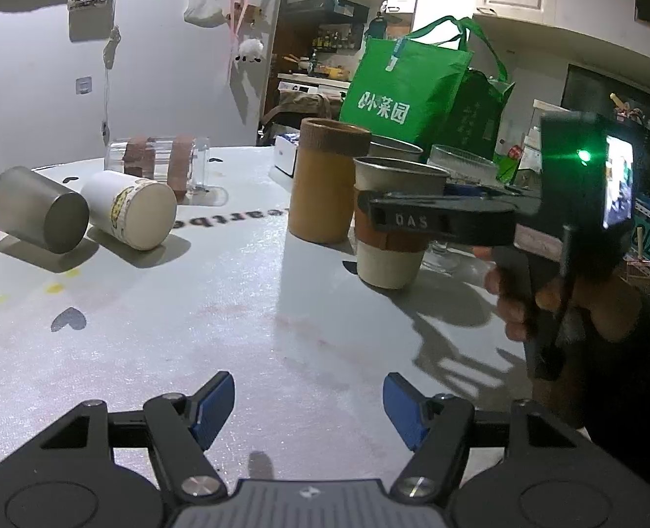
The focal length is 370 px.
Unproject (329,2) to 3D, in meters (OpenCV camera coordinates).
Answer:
(0.069, -2.217, 2.517)

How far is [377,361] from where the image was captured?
241mm

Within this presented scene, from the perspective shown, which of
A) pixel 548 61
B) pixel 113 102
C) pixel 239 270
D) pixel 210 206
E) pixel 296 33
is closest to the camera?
pixel 239 270

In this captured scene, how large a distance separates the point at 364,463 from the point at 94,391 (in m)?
0.157

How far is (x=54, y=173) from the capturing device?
1.561ft

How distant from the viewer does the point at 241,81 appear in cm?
121.2

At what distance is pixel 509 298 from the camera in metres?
0.210

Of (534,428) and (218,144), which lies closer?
(534,428)

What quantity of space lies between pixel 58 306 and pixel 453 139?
0.600 m

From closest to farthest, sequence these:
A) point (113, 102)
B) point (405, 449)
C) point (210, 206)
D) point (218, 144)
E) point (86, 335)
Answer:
point (405, 449), point (86, 335), point (210, 206), point (113, 102), point (218, 144)

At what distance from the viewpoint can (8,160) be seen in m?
0.835

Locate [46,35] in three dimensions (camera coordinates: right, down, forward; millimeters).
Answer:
(-852, -750, 723)

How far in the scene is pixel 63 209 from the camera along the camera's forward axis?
0.267 m

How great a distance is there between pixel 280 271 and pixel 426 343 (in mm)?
140

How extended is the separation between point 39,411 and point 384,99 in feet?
2.152

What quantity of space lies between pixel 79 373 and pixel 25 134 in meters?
1.171

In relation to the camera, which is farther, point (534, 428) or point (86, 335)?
point (86, 335)

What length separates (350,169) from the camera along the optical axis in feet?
1.144

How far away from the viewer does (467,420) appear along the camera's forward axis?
8.3 cm

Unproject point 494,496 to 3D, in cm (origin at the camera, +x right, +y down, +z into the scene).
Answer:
(3.1, 4.1, 5.1)

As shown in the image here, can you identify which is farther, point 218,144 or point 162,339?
point 218,144

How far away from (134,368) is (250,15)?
131.5 centimetres

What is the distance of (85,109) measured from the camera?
0.941 meters
